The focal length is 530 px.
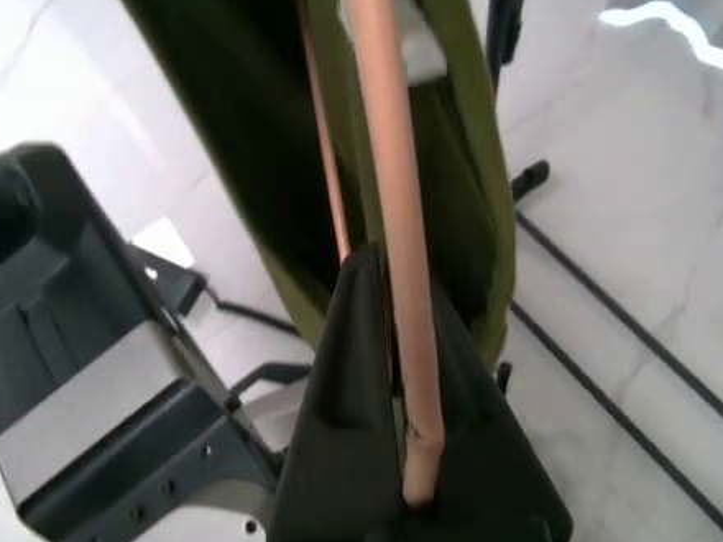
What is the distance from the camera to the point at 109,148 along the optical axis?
1346mm

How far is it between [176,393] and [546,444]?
0.81 metres

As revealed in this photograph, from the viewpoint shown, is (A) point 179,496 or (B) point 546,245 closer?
(A) point 179,496

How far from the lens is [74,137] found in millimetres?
1378

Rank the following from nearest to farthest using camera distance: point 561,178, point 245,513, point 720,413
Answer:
1. point 245,513
2. point 720,413
3. point 561,178

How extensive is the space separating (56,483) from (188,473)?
0.278ft

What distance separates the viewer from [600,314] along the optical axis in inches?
41.25

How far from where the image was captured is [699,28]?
48.22 inches

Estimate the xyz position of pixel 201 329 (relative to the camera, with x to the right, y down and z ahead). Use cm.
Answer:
(-34.2, 12.4, 111.6)

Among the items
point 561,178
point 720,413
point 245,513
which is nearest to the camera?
point 245,513

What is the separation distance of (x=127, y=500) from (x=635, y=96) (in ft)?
4.24

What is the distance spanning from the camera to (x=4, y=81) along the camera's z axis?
59.00 inches

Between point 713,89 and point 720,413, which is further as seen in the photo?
point 713,89

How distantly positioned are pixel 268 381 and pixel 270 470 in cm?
68.7

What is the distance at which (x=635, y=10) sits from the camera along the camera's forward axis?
1286 mm

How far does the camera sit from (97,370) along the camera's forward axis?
0.35 meters

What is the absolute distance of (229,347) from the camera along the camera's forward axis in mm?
1097

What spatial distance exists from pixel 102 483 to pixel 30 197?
221 millimetres

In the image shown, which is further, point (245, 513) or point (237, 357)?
point (237, 357)

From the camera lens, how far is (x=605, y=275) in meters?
1.08

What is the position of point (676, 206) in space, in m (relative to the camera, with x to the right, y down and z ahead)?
(0.645, -0.133, 1.112)

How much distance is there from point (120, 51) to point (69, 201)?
1.30 metres

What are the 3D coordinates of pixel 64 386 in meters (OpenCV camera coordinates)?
(-0.203, 0.079, 0.351)
